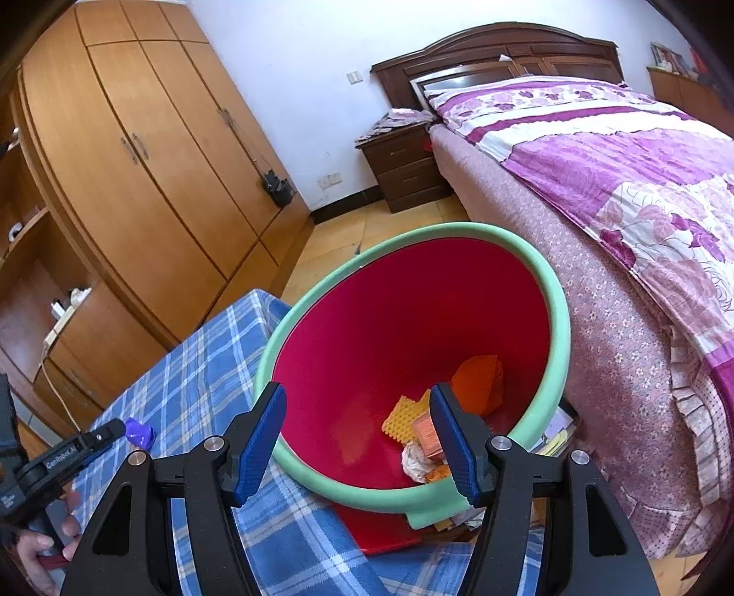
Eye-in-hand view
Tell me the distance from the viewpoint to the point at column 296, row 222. approx. 1.92 meters
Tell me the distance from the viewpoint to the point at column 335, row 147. approx. 1.81 meters
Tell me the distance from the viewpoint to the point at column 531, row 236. approx. 0.43 meters
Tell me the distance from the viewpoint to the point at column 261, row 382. approx. 0.22 meters
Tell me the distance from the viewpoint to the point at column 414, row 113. approx. 1.41 meters
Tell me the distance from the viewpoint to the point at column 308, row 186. approx. 2.03 meters
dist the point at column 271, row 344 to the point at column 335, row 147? approx. 1.99 meters
